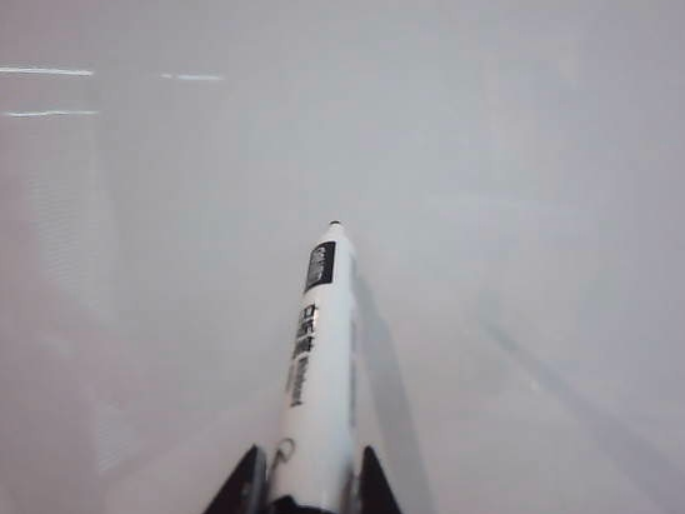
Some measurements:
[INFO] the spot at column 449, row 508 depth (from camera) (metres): 0.246
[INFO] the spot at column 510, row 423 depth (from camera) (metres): 0.222
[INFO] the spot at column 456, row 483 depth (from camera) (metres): 0.241
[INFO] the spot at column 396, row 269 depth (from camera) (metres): 0.235
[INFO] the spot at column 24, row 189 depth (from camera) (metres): 0.351
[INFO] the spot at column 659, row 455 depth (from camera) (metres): 0.196
